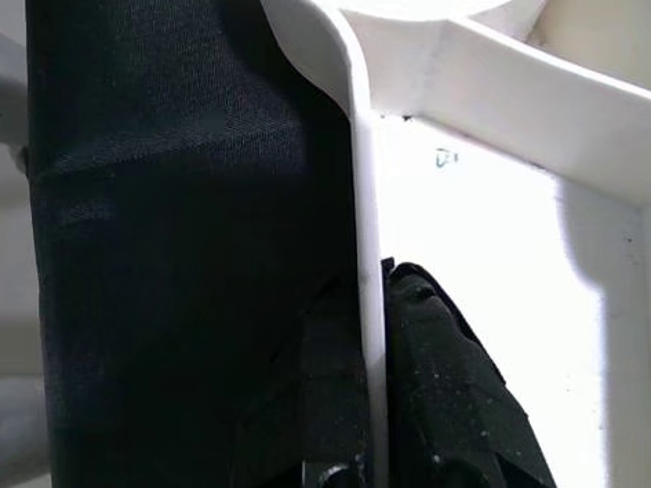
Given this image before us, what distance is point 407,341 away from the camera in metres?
0.073

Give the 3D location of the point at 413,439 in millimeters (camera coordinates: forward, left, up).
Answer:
(64, -10, -22)

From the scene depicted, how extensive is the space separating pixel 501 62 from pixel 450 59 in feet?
0.035

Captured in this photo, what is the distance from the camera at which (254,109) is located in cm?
12.8

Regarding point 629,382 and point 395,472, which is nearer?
point 395,472

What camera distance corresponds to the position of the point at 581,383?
13.7cm

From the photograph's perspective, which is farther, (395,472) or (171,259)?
(171,259)

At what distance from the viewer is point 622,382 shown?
139 millimetres

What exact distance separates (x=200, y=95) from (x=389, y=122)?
1.76 inches

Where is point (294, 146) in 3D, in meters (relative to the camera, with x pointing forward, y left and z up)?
(0.122, 0.007, 0.021)

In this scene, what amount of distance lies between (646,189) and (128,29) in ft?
0.444

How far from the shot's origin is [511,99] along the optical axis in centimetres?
12.8

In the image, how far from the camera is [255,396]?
6.9cm

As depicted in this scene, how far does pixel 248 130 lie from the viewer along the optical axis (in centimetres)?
12.7

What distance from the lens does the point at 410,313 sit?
0.078m

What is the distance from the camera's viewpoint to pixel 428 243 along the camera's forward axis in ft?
0.433

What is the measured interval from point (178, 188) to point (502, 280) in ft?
0.261

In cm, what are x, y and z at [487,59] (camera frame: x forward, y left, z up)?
(12.0, -3.5, 3.9)

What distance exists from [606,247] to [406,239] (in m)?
0.057
